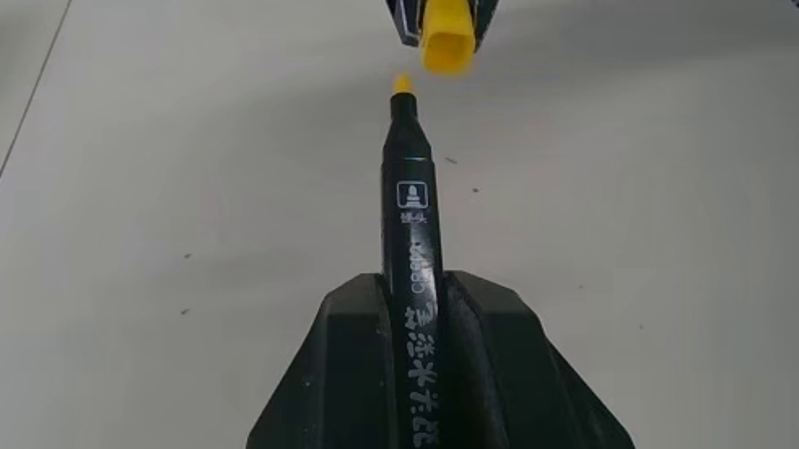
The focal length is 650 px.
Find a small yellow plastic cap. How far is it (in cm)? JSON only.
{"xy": [448, 34], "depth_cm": 13.6}
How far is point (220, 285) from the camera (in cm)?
24.6
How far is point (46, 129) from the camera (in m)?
0.328
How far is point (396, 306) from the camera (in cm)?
8.8
